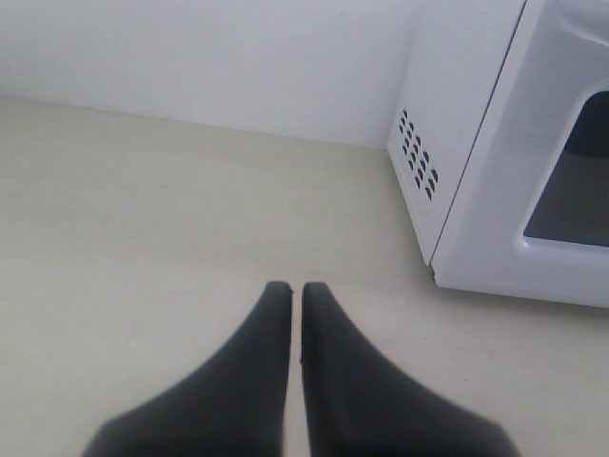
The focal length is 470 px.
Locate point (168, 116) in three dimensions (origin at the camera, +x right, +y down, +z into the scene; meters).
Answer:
(-0.197, -0.134, 0.692)

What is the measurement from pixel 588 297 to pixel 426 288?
13.5 cm

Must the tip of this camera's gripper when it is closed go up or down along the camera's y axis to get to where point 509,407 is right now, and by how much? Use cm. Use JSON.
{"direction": "down", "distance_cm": 10.7}

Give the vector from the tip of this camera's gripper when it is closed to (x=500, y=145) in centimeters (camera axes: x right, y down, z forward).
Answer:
(13.6, -7.5, 20.9)

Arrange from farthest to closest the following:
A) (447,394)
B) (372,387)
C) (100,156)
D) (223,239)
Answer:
(100,156)
(223,239)
(447,394)
(372,387)

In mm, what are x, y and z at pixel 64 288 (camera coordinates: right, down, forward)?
(-196, 67, 389)

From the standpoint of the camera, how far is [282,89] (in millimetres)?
663

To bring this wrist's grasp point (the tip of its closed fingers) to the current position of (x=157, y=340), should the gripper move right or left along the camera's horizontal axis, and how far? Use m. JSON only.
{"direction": "left", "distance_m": 0.110}

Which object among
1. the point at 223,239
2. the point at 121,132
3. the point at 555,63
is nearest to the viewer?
the point at 555,63

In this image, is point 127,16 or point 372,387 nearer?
point 372,387

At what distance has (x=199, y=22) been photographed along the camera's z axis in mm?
619

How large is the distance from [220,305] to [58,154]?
35.0cm

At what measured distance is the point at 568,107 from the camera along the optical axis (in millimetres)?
310

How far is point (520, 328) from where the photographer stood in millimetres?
397

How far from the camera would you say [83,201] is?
0.507m

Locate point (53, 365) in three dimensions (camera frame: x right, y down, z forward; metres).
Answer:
(-0.170, 0.108, 0.324)

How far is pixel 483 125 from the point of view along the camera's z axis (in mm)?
340

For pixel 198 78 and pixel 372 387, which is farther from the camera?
pixel 198 78

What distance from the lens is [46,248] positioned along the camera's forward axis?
0.433m

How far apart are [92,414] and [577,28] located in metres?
0.378

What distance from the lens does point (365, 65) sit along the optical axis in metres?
0.639

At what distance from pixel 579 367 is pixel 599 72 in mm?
222

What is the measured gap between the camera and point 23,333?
34.5cm

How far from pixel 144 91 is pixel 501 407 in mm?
586

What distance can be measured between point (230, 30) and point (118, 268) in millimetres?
361

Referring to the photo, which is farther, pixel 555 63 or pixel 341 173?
pixel 341 173

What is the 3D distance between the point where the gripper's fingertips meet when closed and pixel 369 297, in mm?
305
